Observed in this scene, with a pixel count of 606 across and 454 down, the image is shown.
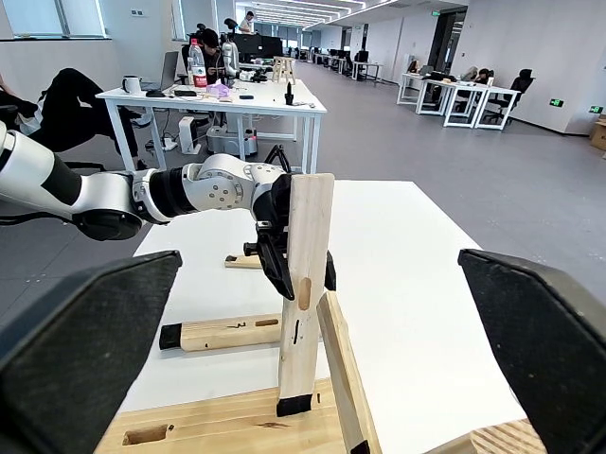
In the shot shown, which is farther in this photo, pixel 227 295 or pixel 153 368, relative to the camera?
pixel 227 295

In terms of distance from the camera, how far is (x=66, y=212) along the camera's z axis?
0.310m

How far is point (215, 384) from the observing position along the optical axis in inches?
13.21

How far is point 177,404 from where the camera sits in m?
0.305

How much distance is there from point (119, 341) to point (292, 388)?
0.843ft

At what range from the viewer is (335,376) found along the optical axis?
0.203m

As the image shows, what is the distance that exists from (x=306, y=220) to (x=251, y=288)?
10.09 inches

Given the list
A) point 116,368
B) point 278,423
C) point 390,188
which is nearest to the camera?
point 116,368

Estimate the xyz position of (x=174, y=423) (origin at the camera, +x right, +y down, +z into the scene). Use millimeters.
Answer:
(-140, 182, 286)

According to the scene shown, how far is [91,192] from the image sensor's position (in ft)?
1.056

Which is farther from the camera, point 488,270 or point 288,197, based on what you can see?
point 288,197

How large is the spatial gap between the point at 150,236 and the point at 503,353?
61.9cm

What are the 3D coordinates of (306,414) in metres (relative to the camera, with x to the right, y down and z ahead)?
(-0.009, 0.177, 0.293)

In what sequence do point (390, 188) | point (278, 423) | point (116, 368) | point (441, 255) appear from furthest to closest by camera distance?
point (390, 188), point (441, 255), point (278, 423), point (116, 368)

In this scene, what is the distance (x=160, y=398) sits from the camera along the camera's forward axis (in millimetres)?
318

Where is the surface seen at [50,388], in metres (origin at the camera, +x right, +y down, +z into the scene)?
(-0.049, 0.027, 0.052)

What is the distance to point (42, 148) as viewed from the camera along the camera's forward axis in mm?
283

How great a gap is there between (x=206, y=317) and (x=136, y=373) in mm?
368

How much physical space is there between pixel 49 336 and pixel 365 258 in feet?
1.768

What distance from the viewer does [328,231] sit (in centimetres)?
26.8

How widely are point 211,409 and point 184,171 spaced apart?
0.265 meters

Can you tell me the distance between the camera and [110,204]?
0.322 meters

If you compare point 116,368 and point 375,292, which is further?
point 375,292
